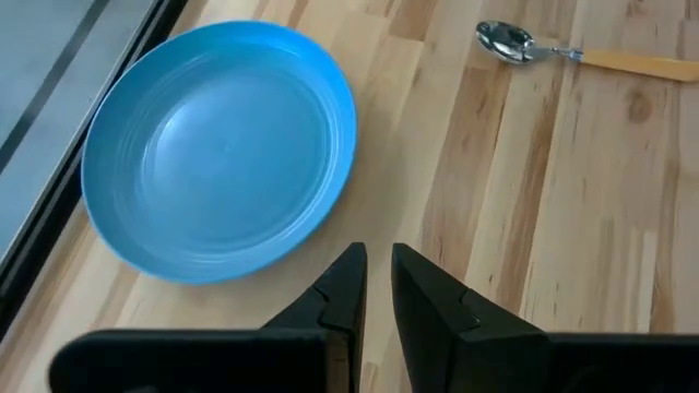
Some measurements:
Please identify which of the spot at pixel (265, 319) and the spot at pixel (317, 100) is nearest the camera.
spot at pixel (265, 319)
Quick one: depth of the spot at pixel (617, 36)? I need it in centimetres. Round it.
33
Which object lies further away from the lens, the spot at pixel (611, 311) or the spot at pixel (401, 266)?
spot at pixel (611, 311)
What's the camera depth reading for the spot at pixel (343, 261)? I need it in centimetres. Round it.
9
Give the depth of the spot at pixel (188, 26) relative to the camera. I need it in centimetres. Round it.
39
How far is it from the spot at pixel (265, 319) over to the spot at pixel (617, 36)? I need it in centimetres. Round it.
40
